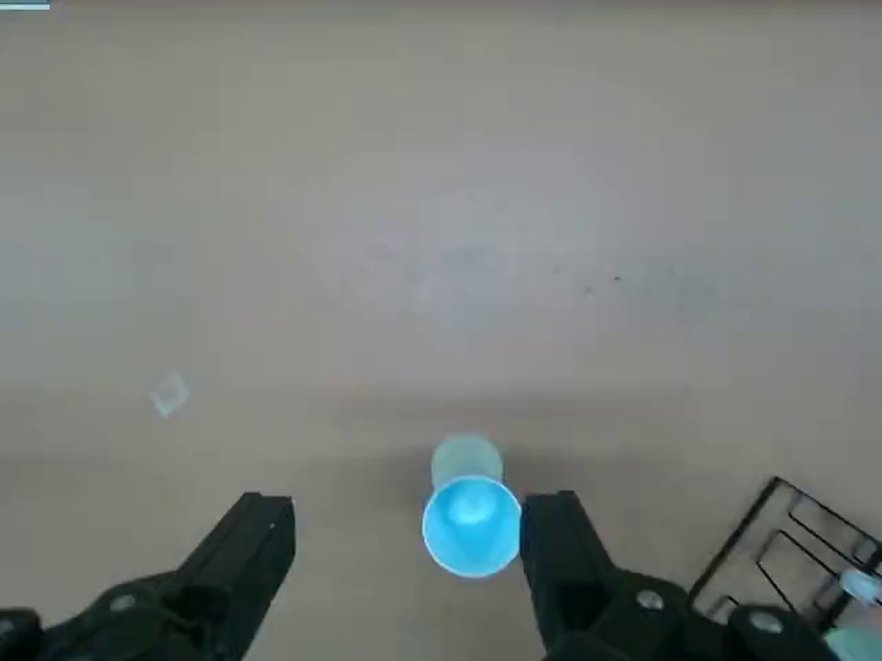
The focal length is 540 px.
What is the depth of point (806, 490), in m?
0.545
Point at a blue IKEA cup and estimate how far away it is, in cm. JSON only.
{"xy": [472, 523], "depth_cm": 49.0}
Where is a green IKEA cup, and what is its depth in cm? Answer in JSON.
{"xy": [467, 456], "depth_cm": 50.1}
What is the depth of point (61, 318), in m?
0.571
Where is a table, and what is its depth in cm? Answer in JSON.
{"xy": [441, 207], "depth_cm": 54.7}
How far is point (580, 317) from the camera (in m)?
0.547
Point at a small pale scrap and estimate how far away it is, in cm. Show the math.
Position in the image: (170, 394)
Edge pixels: (155, 409), (184, 380)
Span in pixels = √((184 − 155)² + (409 − 380)²) = 41 px
Physical span ≈ 4.6 cm
Distance = focal length × physical span ÷ span in pixels = 540 × 4.6 ÷ 41 = 60.6 cm
